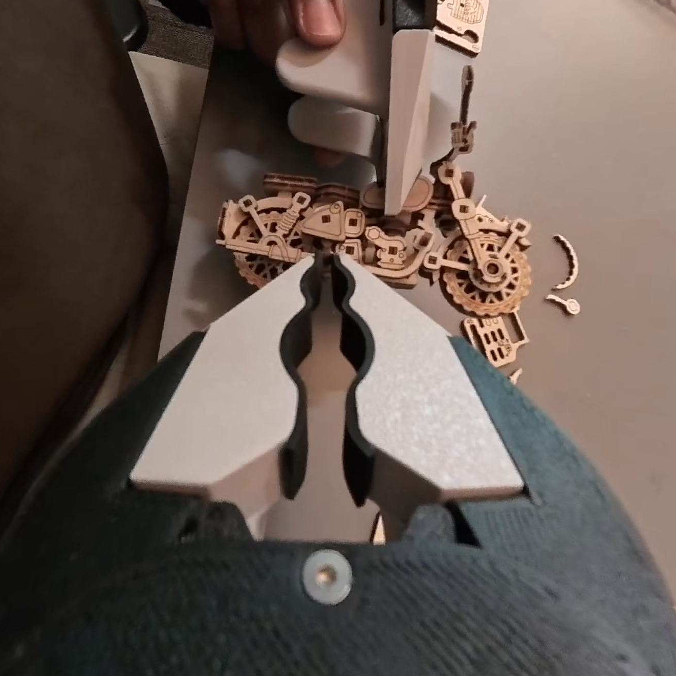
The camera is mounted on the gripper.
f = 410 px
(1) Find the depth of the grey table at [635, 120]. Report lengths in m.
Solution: 0.287m
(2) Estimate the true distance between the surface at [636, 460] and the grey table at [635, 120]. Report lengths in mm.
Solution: 236mm
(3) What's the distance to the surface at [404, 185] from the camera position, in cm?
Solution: 14.9cm
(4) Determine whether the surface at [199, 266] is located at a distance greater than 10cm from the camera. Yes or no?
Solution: Yes
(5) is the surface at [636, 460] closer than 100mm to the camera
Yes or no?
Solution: No
